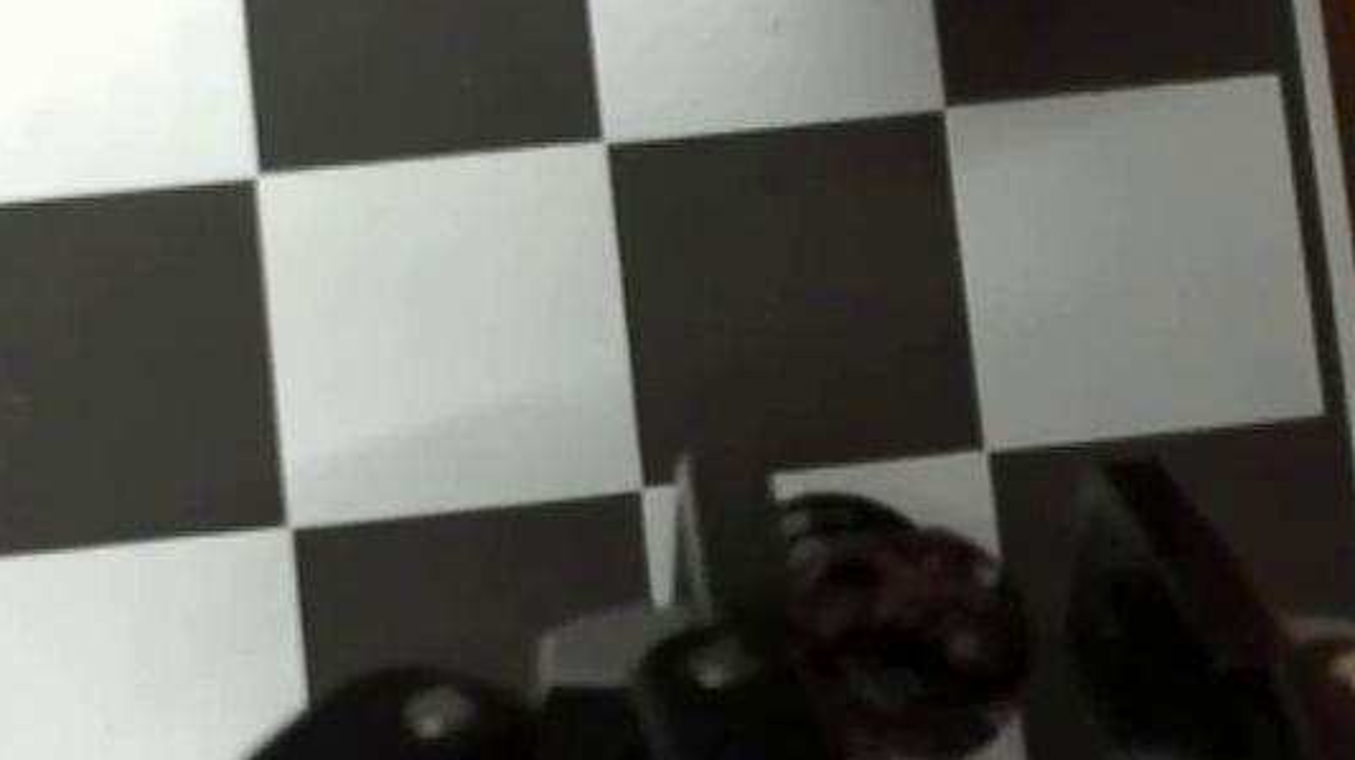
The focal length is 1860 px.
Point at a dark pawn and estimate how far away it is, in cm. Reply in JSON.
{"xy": [913, 629], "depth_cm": 15.9}
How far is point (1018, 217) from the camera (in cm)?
21.6
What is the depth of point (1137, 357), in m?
0.216
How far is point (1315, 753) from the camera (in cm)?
11.7
